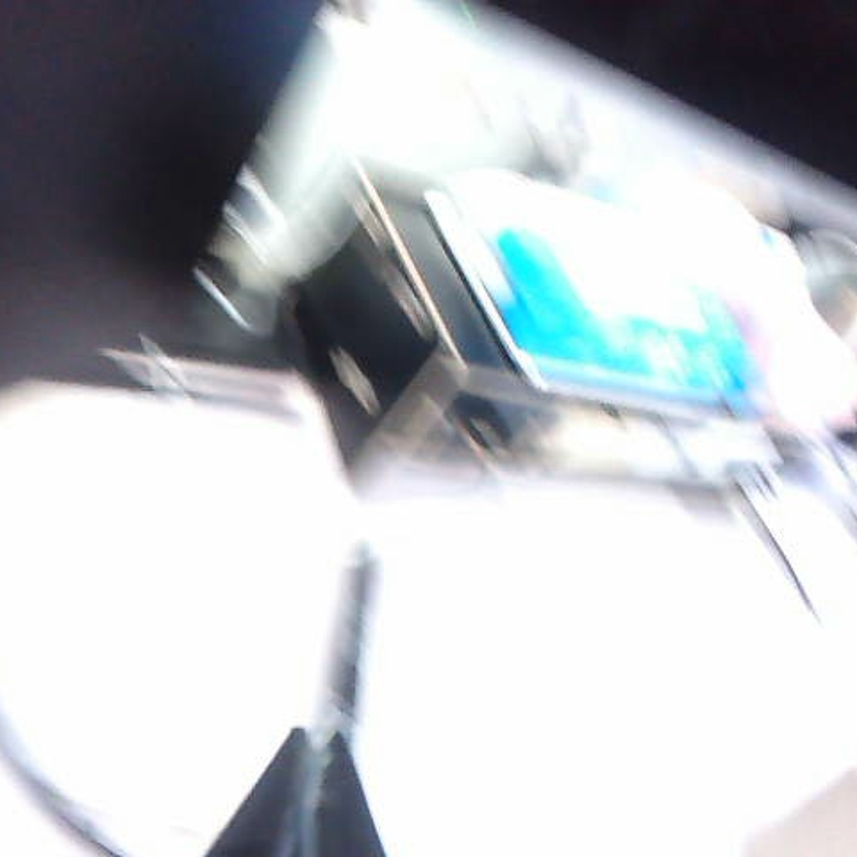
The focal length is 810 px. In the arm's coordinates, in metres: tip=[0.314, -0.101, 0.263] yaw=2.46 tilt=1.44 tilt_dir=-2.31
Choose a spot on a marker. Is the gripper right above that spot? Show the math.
Marker: pixel (347, 641)
Going straight down, the gripper lands: below the image
Error right in the image ~ 0.096 m
Error up in the image ~ 0.208 m
Image right, in the arm's axes = (cos(yaw), sin(yaw)) = (cos(2.46), sin(2.46)) = (-0.777, 0.630)
Image up, in the arm's axes = (-sin(yaw), cos(yaw)) = (-0.630, -0.777)
Move = error right * image right + error up * image up = 0.096 * (-0.777, 0.630) + 0.208 * (-0.630, -0.777) = (-0.206, -0.101) m
Goal = tip + move = (0.314, -0.101) + (-0.206, -0.101) = (0.108, -0.202) m
Distance to move = sqrt((-0.206)**2 + (-0.101)**2) = 0.229 m
Lined up (within 0.02 m)? 0.229 >= 0.02, so no
